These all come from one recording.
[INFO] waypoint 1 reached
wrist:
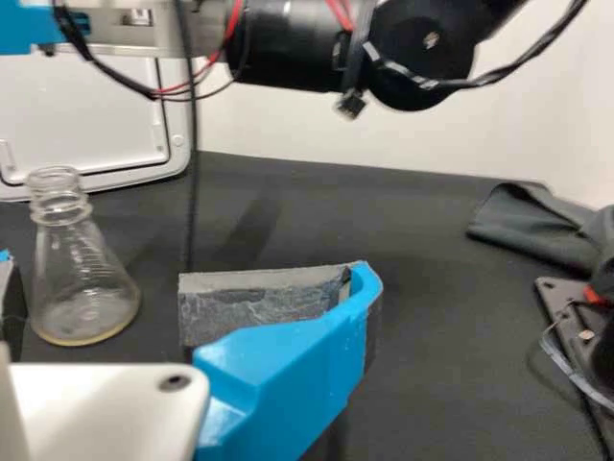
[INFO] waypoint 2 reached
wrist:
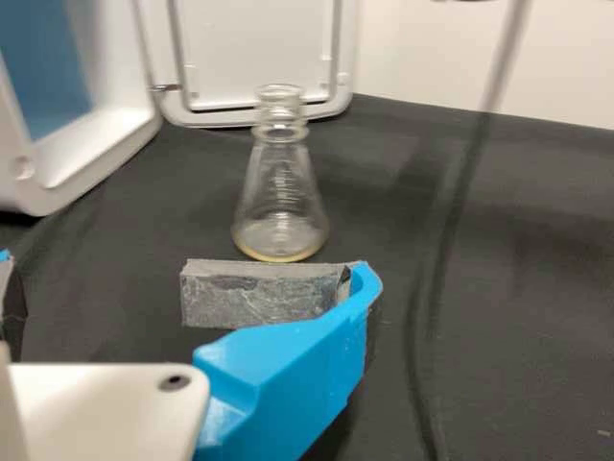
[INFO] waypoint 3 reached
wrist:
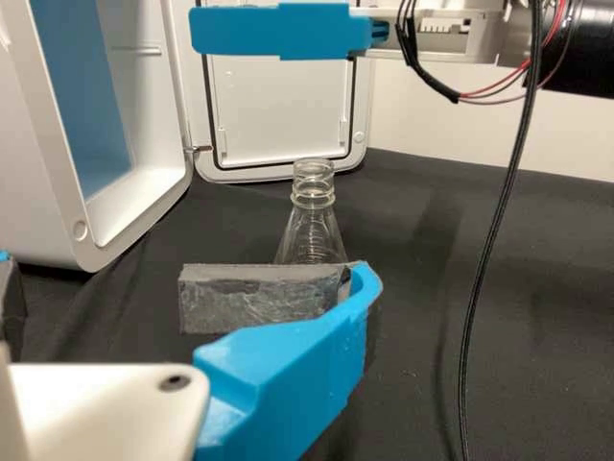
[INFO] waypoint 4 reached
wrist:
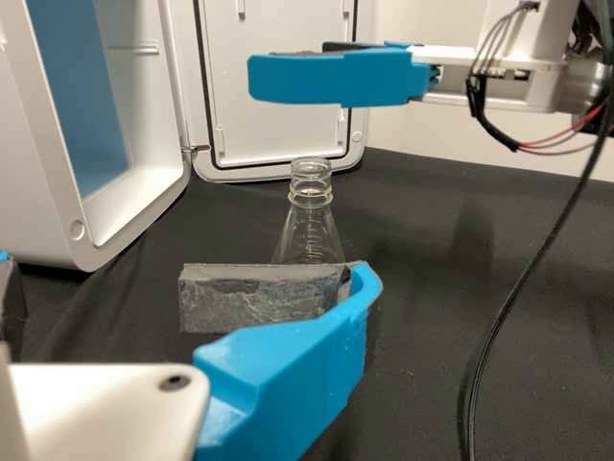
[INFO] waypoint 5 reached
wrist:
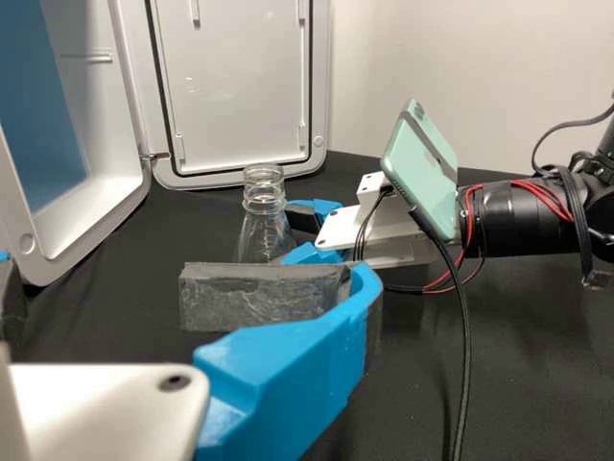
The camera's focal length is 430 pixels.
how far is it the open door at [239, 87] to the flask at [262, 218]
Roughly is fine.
Just about 31 cm.
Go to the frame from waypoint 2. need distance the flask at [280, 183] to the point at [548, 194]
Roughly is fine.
It's about 31 cm.
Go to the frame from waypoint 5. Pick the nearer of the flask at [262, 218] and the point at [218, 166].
Should be the flask at [262, 218].
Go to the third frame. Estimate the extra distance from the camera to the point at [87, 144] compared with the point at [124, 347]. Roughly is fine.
About 17 cm further away.
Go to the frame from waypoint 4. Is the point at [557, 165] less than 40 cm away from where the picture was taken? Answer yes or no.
No.
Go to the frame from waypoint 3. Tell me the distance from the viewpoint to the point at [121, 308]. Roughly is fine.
That's 40 cm.
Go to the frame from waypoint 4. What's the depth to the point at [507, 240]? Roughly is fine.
That's 51 cm.
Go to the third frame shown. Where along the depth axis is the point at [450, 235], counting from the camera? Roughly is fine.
That's 52 cm.
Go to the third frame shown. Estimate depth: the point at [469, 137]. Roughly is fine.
Maybe 72 cm.
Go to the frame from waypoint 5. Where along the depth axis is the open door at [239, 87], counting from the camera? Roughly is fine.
I'd say 60 cm.
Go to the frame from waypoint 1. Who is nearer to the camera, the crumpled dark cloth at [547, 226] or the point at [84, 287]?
The point at [84, 287].
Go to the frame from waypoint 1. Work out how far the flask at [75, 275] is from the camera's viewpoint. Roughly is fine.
That's 33 cm.
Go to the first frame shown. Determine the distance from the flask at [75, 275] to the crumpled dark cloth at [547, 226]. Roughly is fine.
Best guess: 53 cm.
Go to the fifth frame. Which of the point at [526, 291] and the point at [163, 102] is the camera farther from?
The more distant is the point at [163, 102].
